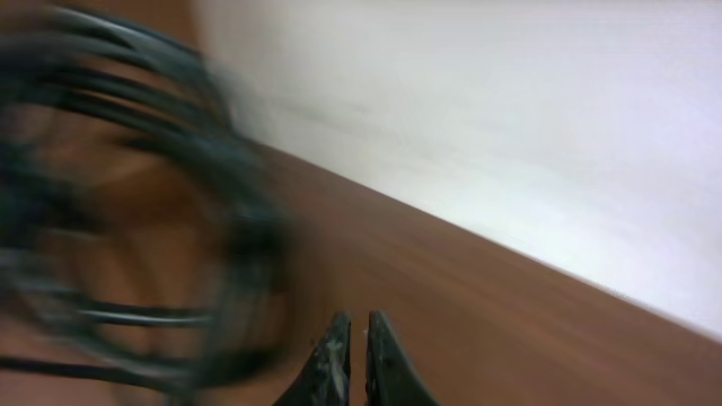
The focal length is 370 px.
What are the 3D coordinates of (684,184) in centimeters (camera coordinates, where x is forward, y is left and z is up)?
(39.6, -35.6, 1.9)

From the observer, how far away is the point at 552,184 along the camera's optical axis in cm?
50.3

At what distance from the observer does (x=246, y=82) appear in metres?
0.992

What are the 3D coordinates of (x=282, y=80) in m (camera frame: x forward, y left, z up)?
(0.864, 0.178, 0.285)

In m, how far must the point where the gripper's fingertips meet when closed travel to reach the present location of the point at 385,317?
0.438

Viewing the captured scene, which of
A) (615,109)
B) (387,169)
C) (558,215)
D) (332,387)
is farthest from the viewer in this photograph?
(387,169)

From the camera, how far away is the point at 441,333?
0.486m

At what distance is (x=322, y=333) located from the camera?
19.55 inches

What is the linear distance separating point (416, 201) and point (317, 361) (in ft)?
2.145

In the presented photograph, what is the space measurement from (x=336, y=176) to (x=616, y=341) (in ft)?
1.941

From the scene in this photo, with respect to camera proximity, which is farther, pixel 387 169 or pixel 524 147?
pixel 387 169

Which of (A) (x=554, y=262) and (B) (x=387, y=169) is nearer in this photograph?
(A) (x=554, y=262)

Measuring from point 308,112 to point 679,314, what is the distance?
0.732 m

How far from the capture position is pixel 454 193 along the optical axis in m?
0.634

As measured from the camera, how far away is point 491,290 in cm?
54.1

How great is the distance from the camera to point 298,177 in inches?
33.88

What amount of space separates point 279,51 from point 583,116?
2.105ft

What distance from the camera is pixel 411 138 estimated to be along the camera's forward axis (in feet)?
2.143

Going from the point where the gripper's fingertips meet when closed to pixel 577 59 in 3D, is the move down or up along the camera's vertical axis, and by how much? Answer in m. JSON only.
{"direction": "up", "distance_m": 0.200}

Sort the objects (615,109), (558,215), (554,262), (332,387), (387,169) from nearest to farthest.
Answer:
1. (332,387)
2. (615,109)
3. (558,215)
4. (554,262)
5. (387,169)

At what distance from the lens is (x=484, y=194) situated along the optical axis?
23.26 inches

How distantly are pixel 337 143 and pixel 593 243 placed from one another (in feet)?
1.705

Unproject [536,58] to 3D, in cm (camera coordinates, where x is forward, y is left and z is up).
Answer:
(45.1, -22.1, 17.8)

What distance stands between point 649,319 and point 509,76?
374mm

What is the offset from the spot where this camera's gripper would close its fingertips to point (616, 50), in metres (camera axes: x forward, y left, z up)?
(0.296, -0.279, 0.198)

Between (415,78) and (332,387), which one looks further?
(415,78)

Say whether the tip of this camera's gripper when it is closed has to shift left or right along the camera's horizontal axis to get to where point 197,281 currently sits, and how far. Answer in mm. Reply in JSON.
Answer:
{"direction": "left", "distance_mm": 288}
